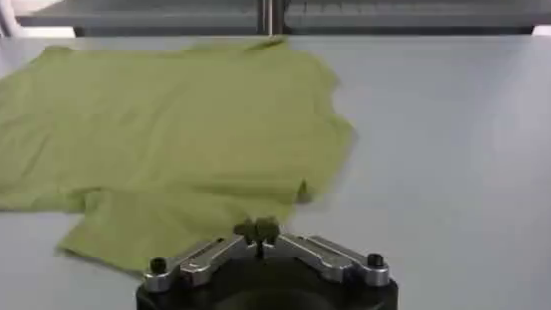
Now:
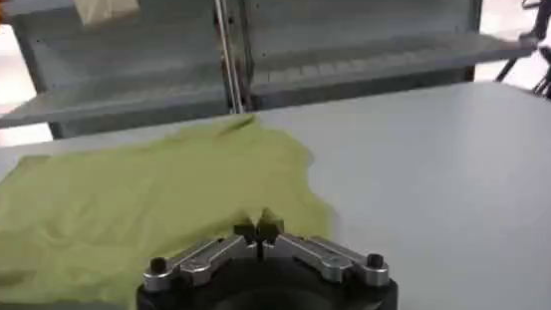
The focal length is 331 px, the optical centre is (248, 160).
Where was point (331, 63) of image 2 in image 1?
[375, 4]
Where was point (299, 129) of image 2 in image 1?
[330, 56]
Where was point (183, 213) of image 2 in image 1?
[199, 115]
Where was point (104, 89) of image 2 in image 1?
[133, 0]
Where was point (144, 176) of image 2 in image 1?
[165, 79]
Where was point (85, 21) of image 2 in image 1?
out of view
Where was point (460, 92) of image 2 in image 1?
[515, 43]
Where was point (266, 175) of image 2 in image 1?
[289, 93]
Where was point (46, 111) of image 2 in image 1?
[72, 14]
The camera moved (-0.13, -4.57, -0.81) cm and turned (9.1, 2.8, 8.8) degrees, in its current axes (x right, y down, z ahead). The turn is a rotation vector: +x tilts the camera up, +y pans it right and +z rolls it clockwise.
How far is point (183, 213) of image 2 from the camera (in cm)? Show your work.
Match in image 1: (199, 115)
Lens distortion: small
With the camera's turn undone = (199, 115) rotated by (-9.1, -2.8, -8.8) degrees = (180, 177)
Shift in y = 177 - 213 = -36 px
Pixels from centre = 177 - 160 = 17 px
Depth = (focal length * move down - pixels from centre * move ahead) / shift = (331 * (-4.57) - 17 * (-0.81)) / (-36) = (-1512.67 - (-13.77)) / (-36) = -1498.9 / (-36) = 41.6 cm
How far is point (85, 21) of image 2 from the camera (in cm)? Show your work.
Match in image 1: out of view, so can't triangulate
Depth by eye: about 101.9 cm
